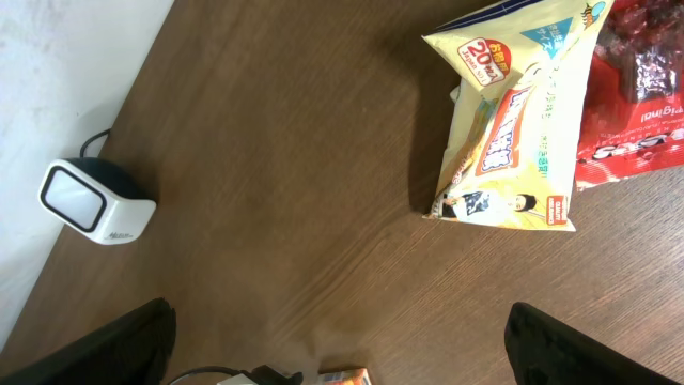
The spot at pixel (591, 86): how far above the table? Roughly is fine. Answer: 3 cm
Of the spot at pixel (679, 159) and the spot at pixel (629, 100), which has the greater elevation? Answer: the spot at pixel (629, 100)
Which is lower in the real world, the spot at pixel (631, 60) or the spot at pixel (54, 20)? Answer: the spot at pixel (631, 60)
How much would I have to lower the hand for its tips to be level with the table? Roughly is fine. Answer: 30 cm
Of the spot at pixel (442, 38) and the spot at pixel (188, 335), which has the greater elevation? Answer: the spot at pixel (442, 38)
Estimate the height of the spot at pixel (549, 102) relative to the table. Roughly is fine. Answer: 5 cm
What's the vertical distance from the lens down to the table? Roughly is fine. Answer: 38 cm
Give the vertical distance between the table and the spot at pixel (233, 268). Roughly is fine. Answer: 0 cm
